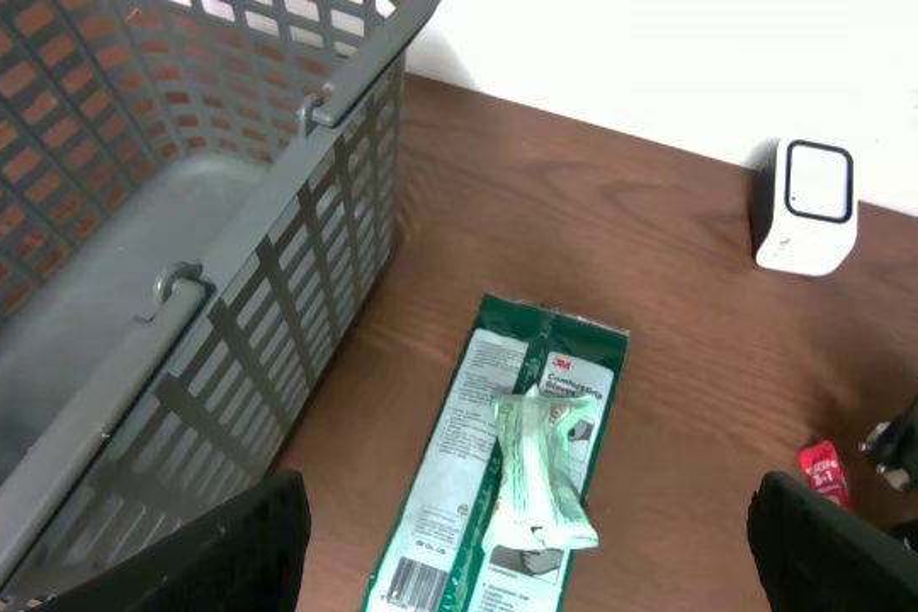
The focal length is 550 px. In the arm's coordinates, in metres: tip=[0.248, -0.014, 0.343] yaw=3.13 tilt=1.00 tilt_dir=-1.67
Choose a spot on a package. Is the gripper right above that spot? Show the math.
Package: at (444, 572)
Spot straight below the gripper: (448, 602)
Gap right in the image ≈ -0.005 m
Gap up in the image ≈ 0.019 m
Image right, in the arm's axes = (cos(yaw), sin(yaw)) = (cos(3.13), sin(3.13)) = (-1.000, 0.012)
Image up, in the arm's axes = (-sin(yaw), cos(yaw)) = (-0.012, -1.000)
Move = gap right × image right + gap up × image up = -0.005 × (-1.000, 0.012) + 0.019 × (-0.012, -1.000) = (0.005, -0.019) m
Goal = tip + move = (0.248, -0.014) + (0.005, -0.019) = (0.253, -0.033) m
Length of the move = √(0.005² + (-0.019)²) = 0.01965 m
Lined up (within 0.02 m)? 0.01965 < 0.02, so yes
